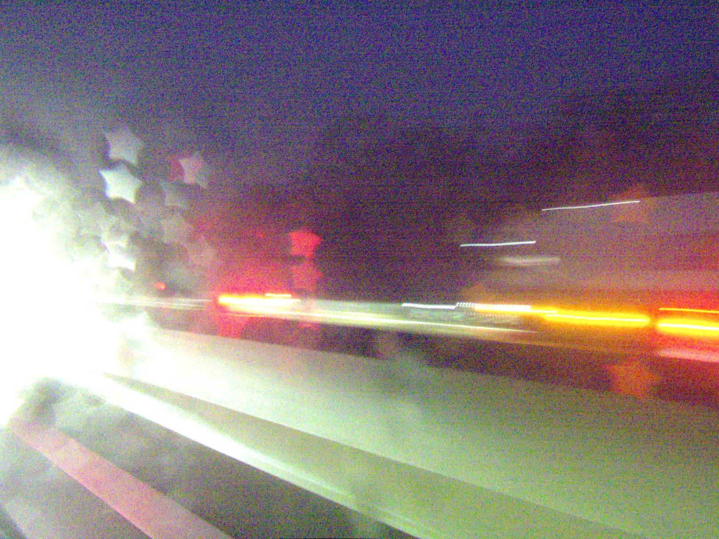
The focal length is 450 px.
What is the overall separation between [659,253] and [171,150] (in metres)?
14.2

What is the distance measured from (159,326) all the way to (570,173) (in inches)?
1269

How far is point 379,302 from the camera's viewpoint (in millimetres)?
38245

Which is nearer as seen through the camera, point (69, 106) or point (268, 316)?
point (69, 106)

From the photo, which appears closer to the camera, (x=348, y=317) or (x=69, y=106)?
(x=69, y=106)

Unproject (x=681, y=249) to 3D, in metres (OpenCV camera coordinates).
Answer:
(8.35, -0.52, 12.30)

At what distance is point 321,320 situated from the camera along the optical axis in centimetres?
630

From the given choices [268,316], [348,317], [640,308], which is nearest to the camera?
[640,308]

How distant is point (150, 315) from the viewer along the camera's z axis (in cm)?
927

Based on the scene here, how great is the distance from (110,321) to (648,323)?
13868 millimetres

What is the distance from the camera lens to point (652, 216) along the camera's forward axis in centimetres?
1292

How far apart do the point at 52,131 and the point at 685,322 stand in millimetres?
14408

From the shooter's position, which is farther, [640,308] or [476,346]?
[640,308]

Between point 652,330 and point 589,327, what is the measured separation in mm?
1518

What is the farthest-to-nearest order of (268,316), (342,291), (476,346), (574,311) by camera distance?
(342,291) → (268,316) → (574,311) → (476,346)

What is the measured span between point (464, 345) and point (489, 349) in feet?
2.23

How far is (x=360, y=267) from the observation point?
52.5 metres

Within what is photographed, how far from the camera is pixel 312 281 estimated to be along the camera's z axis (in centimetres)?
4723

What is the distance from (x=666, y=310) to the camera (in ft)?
40.7

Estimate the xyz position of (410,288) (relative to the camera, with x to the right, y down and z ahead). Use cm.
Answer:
(479, 175, 4324)

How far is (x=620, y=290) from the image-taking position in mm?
13093

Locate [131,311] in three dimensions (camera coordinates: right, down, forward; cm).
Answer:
(-515, 93, 980)

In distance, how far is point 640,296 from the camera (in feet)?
41.9
